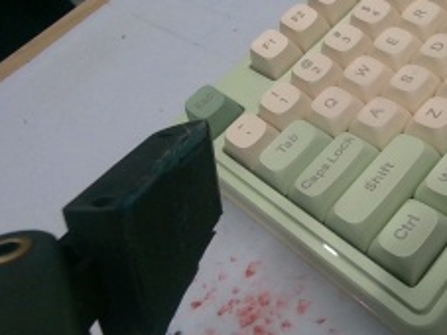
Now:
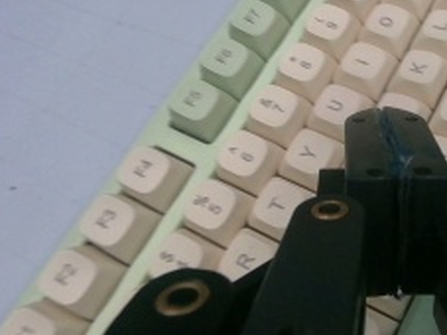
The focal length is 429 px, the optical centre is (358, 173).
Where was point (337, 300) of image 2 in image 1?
on the gripper
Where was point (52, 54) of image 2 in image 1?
out of view
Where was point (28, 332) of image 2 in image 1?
[272, 42]
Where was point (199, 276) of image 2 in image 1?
on the gripper
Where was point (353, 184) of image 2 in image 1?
on the gripper
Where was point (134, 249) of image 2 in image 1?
[340, 13]
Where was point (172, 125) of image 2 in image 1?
out of view
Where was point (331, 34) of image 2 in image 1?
out of view
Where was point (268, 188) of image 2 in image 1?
out of view
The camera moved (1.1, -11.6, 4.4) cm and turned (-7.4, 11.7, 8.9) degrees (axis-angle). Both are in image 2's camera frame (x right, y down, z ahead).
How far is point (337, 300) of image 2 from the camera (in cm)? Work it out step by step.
Same point in image 1: it moves with the camera, so can't triangulate
Depth ~ 5.8 cm
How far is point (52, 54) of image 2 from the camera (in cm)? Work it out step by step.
Same point in image 1: out of view, so can't triangulate
Depth ~ 23.1 cm
